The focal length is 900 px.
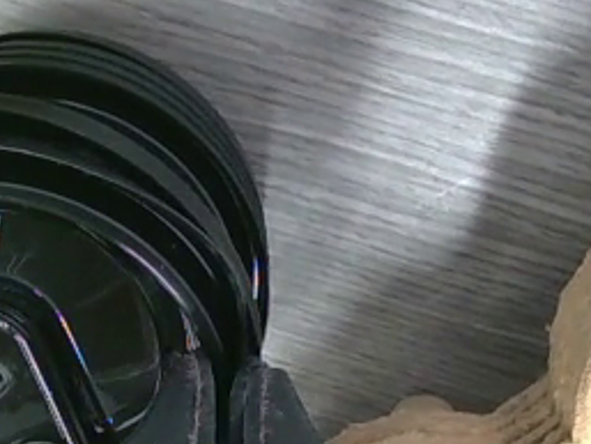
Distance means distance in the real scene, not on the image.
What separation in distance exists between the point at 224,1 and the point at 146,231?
7.3 centimetres

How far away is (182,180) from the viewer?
0.160m

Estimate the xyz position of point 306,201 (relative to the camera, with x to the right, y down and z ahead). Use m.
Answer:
(0.002, -0.005, 0.210)

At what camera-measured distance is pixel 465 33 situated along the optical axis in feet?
0.641

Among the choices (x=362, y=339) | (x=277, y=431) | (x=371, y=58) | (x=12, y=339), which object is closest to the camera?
(x=277, y=431)

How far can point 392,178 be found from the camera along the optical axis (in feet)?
0.678

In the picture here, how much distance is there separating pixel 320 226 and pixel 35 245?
0.273 ft

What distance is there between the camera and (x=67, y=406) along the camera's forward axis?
0.492 ft

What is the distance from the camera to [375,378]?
225 millimetres

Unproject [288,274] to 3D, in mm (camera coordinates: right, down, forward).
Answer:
(-2, 13, 216)

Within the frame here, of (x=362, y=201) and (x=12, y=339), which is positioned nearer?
(x=12, y=339)

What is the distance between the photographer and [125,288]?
0.148 m

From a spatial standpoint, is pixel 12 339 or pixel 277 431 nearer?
pixel 277 431

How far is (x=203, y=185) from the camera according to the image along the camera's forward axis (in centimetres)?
16.9

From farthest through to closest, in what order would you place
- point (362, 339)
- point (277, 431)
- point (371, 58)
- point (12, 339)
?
point (362, 339)
point (371, 58)
point (12, 339)
point (277, 431)

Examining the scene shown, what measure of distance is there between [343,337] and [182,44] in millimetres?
79

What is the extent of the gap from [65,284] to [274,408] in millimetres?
48

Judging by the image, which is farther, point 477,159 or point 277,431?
point 477,159

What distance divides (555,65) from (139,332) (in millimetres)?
107

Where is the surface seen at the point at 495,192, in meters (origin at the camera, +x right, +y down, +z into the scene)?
(0.045, -0.006, 0.207)

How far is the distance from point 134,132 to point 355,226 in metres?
0.068

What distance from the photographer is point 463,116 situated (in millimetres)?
201

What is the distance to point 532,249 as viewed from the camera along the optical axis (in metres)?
0.211
